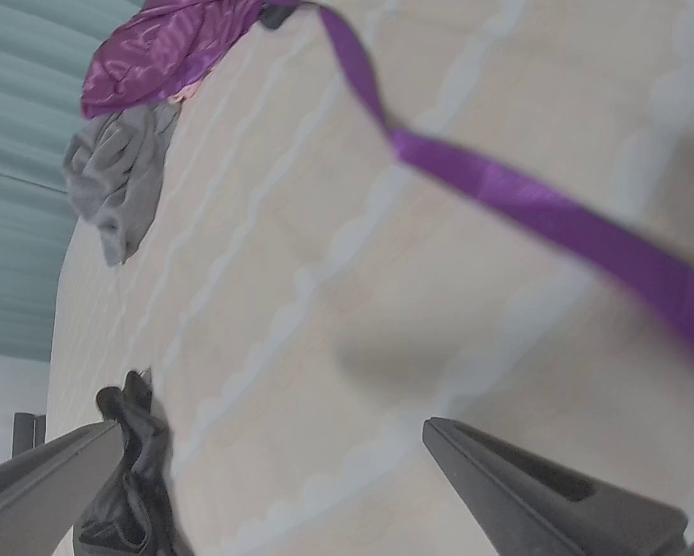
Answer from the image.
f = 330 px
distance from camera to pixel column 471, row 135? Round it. 0.12 meters
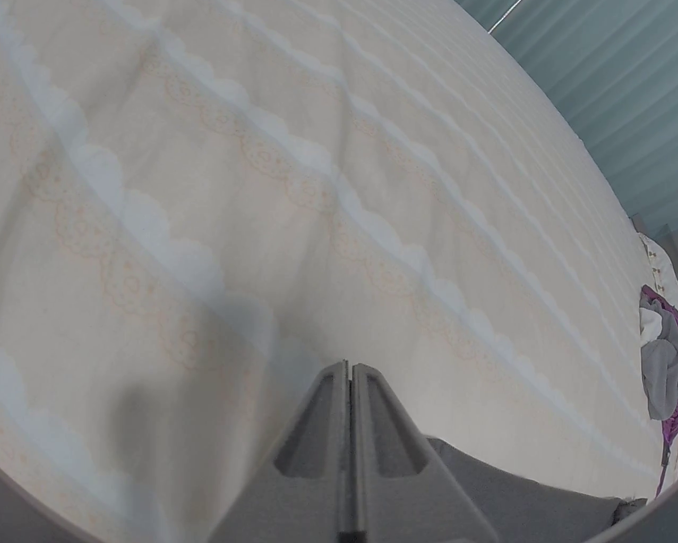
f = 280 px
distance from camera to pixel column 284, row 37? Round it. 0.16 meters
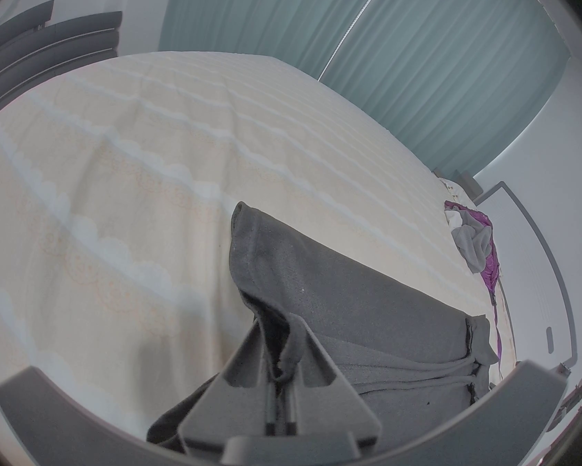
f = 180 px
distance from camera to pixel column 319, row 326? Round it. 0.11 meters
